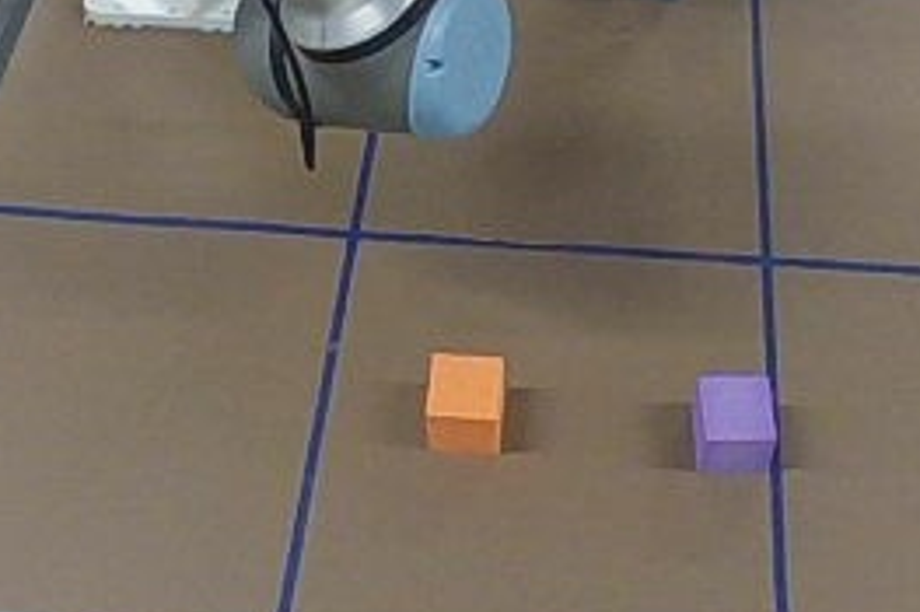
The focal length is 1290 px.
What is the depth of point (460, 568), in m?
1.056
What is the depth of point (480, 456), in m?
1.113
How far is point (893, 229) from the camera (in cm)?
125.5
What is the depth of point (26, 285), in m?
1.208
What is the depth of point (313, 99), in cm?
92.8
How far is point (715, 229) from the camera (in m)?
1.258
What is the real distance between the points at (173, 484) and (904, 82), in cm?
84.5
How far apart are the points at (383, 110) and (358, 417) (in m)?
0.337
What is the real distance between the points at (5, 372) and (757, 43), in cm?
82.8
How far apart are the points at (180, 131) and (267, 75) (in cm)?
42.2
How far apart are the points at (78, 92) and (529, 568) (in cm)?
70.5
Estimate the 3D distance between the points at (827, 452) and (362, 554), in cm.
40.6
